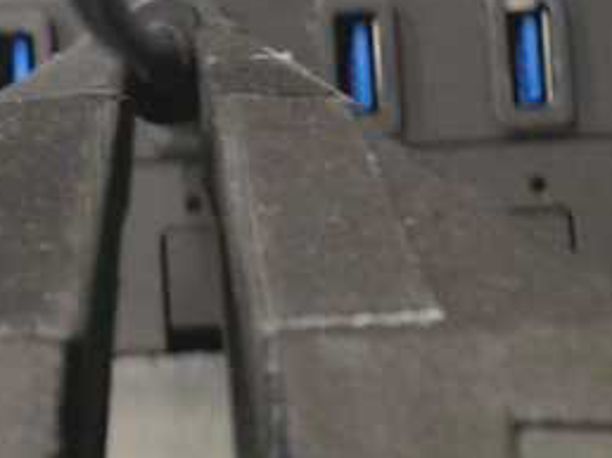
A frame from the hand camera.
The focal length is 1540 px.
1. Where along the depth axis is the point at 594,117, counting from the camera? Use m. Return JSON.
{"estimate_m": 0.190}
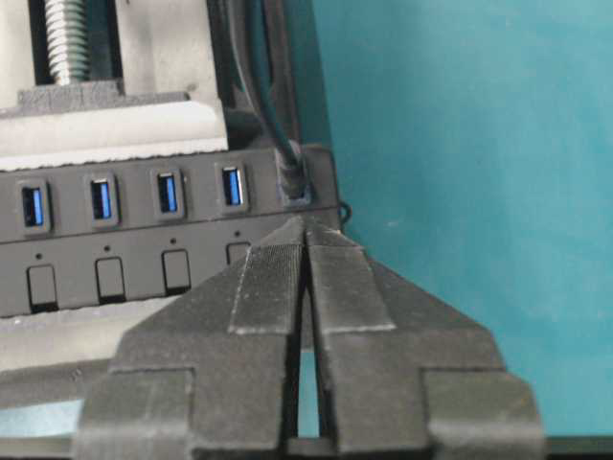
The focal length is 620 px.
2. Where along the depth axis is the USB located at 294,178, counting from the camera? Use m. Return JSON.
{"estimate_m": 0.178}
